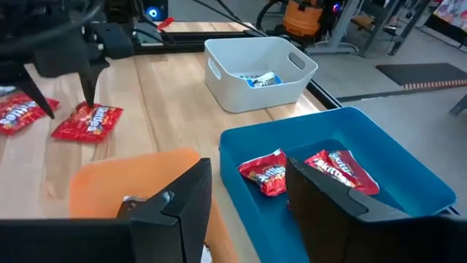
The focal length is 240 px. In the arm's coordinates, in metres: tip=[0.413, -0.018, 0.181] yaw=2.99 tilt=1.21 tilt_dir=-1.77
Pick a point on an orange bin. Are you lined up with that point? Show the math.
Orange bin: at (107, 180)
Where the gripper would land if lowered straight down: below the image
Error right in the image ~ -0.130 m
Error up in the image ~ 0.086 m
Image right, in the arm's axes = (cos(yaw), sin(yaw)) = (cos(2.99), sin(2.99)) = (-0.989, 0.151)
Image up, in the arm's axes = (-sin(yaw), cos(yaw)) = (-0.151, -0.989)
Move = error right * image right + error up * image up = -0.130 * (-0.989, 0.151) + 0.086 * (-0.151, -0.989) = (0.116, -0.105) m
Goal = tip + move = (0.413, -0.018) + (0.116, -0.105) = (0.529, -0.123) m
Length of the move = sqrt(0.116**2 + (-0.105)**2) = 0.156 m
Lined up (within 0.02 m)? 0.156 >= 0.02, so no
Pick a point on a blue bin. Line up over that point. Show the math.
Blue bin: at (339, 128)
Where the gripper would land if lowered straight down: below the image
Error right in the image ~ 0.198 m
Error up in the image ~ 0.244 m
Image right, in the arm's axes = (cos(yaw), sin(yaw)) = (cos(2.99), sin(2.99)) = (-0.989, 0.151)
Image up, in the arm's axes = (-sin(yaw), cos(yaw)) = (-0.151, -0.989)
Move = error right * image right + error up * image up = 0.198 * (-0.989, 0.151) + 0.244 * (-0.151, -0.989) = (-0.233, -0.211) m
Goal = tip + move = (0.413, -0.018) + (-0.233, -0.211) = (0.180, -0.229) m
Length of the move = sqrt((-0.233)**2 + (-0.211)**2) = 0.314 m
Lined up before moving (within 0.02 m)? 0.314 >= 0.02, so no
